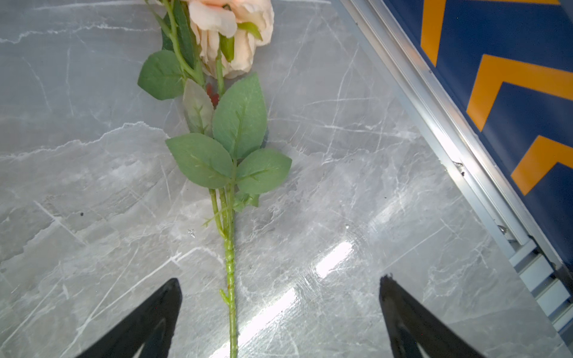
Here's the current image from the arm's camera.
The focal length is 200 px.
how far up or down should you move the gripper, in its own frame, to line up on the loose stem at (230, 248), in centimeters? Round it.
down: 3
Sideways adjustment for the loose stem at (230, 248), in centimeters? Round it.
left: 4
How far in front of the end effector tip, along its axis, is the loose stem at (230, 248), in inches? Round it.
2
